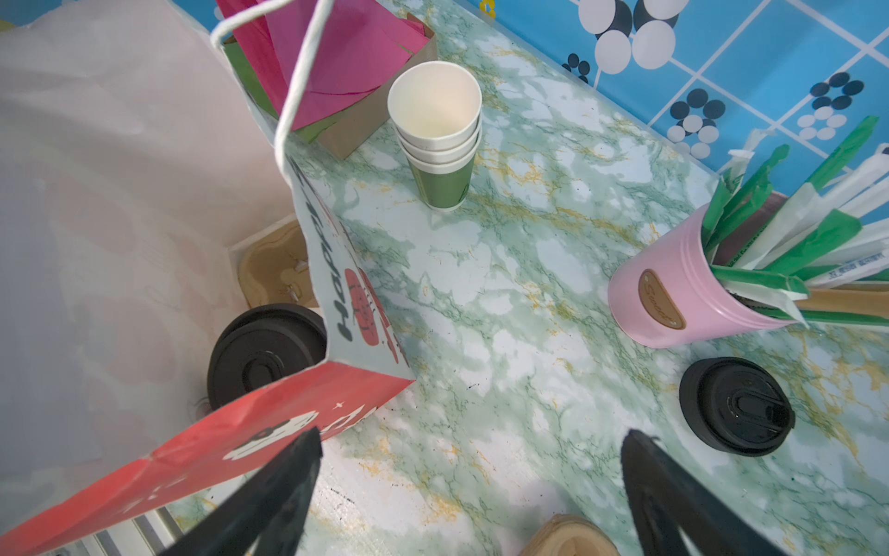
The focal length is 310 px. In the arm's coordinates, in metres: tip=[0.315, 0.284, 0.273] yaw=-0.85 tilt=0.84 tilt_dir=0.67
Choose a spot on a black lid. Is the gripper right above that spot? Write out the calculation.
Black lid: at (733, 400)
Spot straight below the gripper: (448, 415)
Gap right in the picture ≈ 0.283 m
Gap up in the picture ≈ 0.018 m
Picture right, in the arm's axes = (cos(yaw), sin(yaw)) = (cos(-0.85), sin(-0.85)) = (0.660, -0.751)
Picture up, in the arm's axes = (-sin(yaw), cos(yaw)) = (0.751, 0.660)
Move = gap right × picture right + gap up × picture up = 0.283 × (0.660, -0.751) + 0.018 × (0.751, 0.660) = (0.200, -0.201) m
New position = tip + move = (0.315, 0.284) + (0.200, -0.201) = (0.515, 0.083) m
Length of the move = √(0.200² + (-0.201)²) = 0.284 m
Lined up (within 0.02 m)? 0.284 ≥ 0.02, so no
